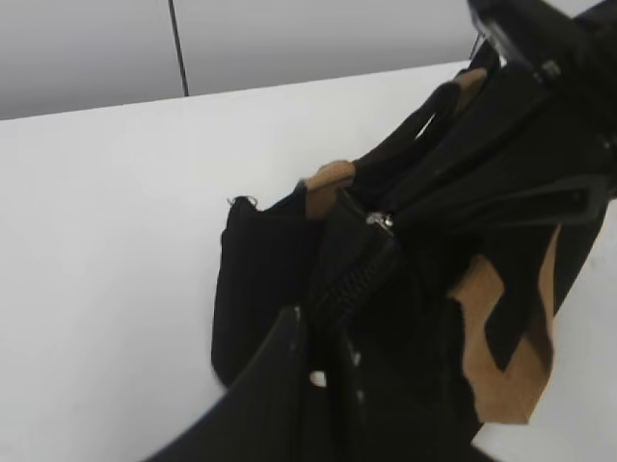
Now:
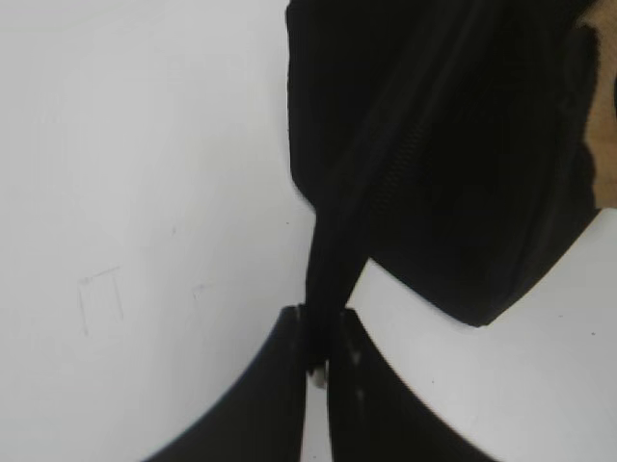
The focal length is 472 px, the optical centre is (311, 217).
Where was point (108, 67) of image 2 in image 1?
[43, 231]
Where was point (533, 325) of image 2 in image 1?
out of view
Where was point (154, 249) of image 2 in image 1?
[49, 427]
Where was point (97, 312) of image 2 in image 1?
out of view
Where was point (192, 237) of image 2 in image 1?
[93, 415]
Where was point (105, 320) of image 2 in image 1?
out of view
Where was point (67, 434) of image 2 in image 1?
out of view
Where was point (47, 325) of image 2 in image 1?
out of view
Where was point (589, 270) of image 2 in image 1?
out of view
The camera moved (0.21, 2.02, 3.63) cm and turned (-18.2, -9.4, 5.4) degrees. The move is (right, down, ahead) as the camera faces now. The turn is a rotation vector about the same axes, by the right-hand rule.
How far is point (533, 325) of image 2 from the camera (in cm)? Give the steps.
Match in image 1: out of view, so can't triangulate
Estimated depth ~ 27.7 cm
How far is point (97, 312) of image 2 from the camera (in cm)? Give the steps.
Match in image 1: out of view, so can't triangulate
Estimated depth ~ 32.5 cm
